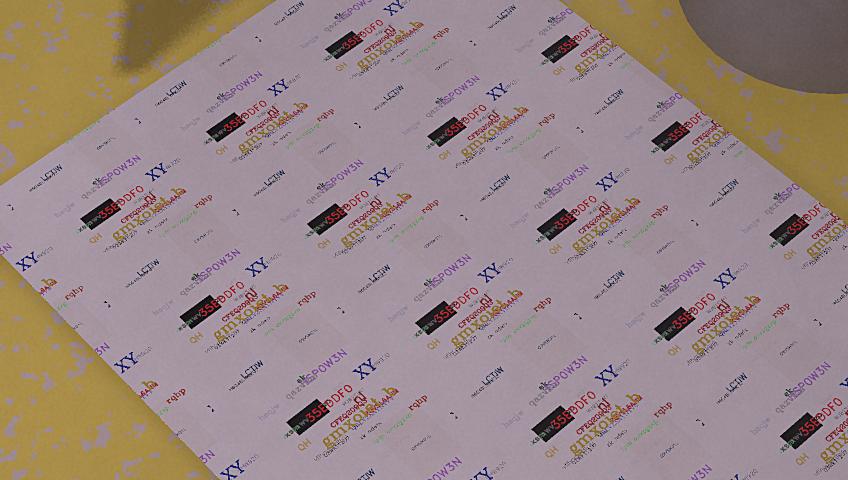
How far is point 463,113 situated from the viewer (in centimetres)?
71.6

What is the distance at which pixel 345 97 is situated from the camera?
28.40 inches

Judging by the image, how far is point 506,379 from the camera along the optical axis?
65.3 centimetres

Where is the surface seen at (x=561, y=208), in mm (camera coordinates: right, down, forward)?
(45, -10, 691)

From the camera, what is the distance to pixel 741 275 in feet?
2.208

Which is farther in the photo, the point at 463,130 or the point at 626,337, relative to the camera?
the point at 463,130

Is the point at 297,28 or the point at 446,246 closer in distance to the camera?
the point at 446,246

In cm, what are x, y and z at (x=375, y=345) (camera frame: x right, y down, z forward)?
(-1.5, 3.3, 66.2)

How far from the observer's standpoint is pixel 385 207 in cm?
69.3

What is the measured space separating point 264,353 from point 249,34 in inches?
5.28

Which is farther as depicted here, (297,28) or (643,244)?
(297,28)

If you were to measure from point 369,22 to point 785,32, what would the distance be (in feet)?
0.481

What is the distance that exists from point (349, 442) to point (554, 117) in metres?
0.143

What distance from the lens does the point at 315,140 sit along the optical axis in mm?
711

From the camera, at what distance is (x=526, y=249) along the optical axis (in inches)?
26.84

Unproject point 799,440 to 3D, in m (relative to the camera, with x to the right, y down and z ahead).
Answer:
(0.114, 0.061, 0.637)

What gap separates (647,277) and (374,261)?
89 mm

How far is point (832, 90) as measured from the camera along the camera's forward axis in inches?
28.22

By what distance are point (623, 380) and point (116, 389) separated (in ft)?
0.522

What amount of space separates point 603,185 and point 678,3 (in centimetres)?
8.8

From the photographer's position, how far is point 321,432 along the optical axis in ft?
2.113
